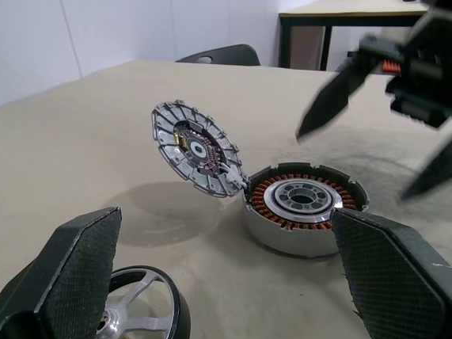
Work out how far the lid is from the camera's viewpoint. Measure in inches. Digits only.
9.1

how big is the lid lengthwise
Measure in inches. Digits only.
3.3

